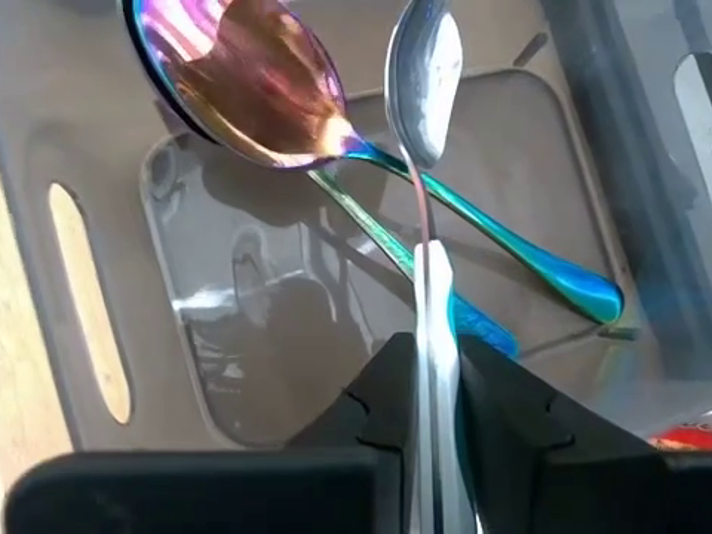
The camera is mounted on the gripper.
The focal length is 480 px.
How far is the silver spoon at (426,89) from me, looking through this camera, in millimetres?
115 millimeters
Out of the grey bin at (66,282) and the iridescent spoon at (258,82), which one is the farther away?
the grey bin
Depth of point (211,347) from the viewer, in millimetres?
175 millimeters
Please tell me the depth of point (512,101) as seen from the camera. In millimetres, please.
202 millimeters
Let me check the distance from point (155,160) to the grey bin at (66,282). In millimetres, please.
52 millimeters
How far off is point (211,347) from the silver spoon at (426,89), in millimetres?
116 millimeters
How far away does point (104,134) sit from the point where this was shot, in millimetres?
176 millimeters
Let me know the depth of point (269,337). In millimetres, please.
178 millimeters
